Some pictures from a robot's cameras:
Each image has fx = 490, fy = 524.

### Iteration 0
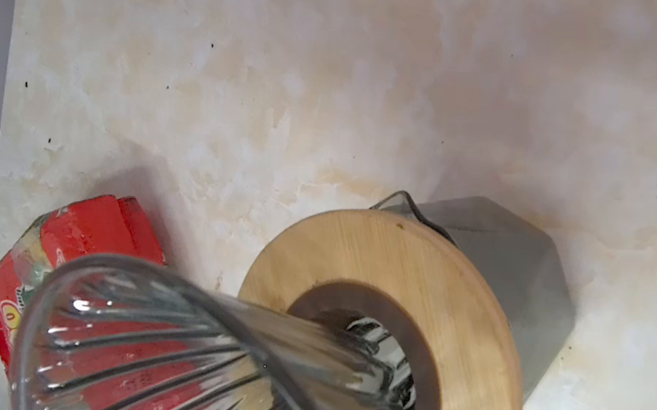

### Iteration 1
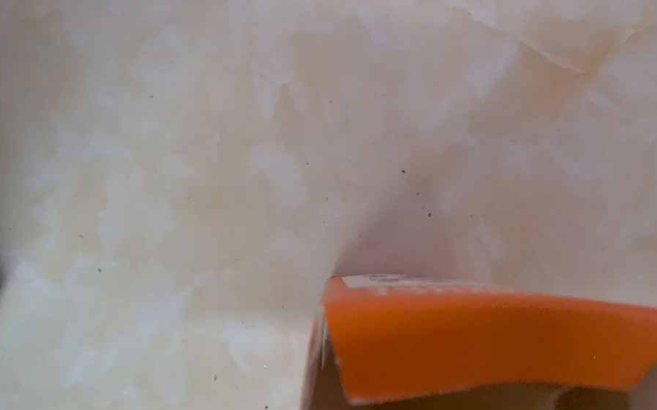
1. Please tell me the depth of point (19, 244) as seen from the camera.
19.1 centimetres
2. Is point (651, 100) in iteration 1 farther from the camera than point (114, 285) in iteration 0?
Yes
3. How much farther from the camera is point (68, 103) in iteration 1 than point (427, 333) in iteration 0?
6.6 centimetres
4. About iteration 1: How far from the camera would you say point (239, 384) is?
17.8 centimetres
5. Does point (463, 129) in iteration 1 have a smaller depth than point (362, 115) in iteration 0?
Yes
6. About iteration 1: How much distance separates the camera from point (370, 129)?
18.6 centimetres
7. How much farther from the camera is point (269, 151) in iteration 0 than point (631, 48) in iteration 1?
12.4 centimetres
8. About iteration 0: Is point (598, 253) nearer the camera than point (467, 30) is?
Yes
